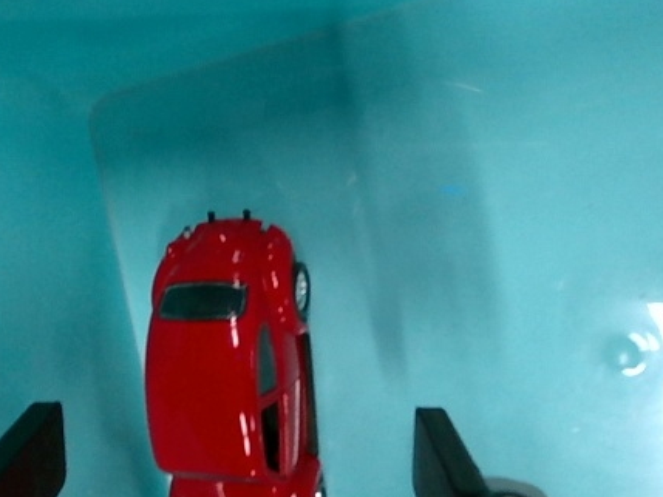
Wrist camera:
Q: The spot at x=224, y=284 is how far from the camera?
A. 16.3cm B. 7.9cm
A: A. 16.3cm
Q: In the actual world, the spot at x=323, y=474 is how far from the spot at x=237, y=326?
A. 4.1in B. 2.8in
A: B. 2.8in
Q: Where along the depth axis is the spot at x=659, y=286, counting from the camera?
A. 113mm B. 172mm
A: B. 172mm
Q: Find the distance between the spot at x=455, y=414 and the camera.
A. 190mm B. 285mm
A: A. 190mm
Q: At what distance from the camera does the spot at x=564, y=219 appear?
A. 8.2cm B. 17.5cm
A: B. 17.5cm
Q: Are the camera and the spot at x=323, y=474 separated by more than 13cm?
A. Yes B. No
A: A. Yes
